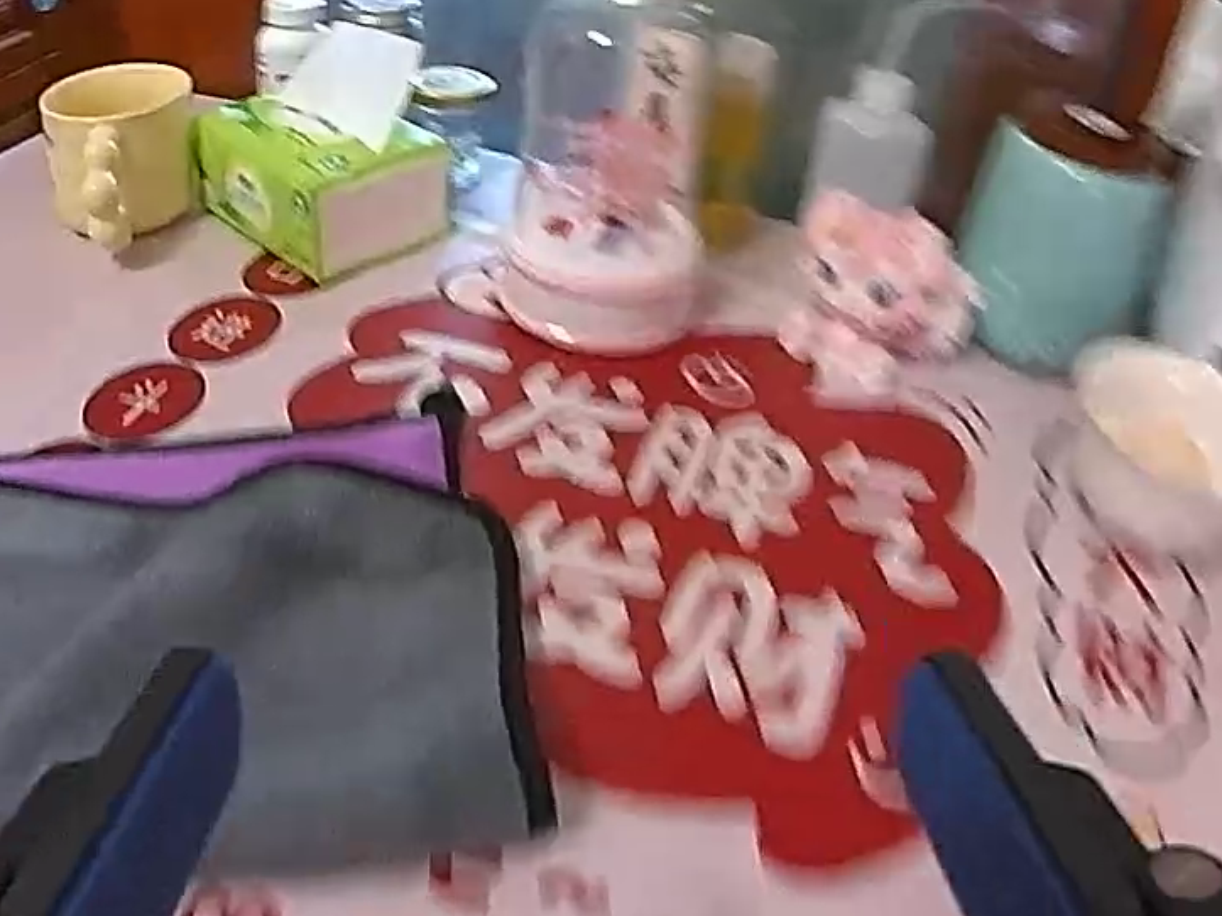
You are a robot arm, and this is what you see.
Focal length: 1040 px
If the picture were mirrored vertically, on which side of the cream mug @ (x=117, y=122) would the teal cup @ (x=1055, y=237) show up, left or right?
Right
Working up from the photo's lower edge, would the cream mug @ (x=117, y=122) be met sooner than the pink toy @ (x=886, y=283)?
No
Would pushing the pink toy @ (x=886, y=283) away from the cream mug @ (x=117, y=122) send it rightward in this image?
Yes
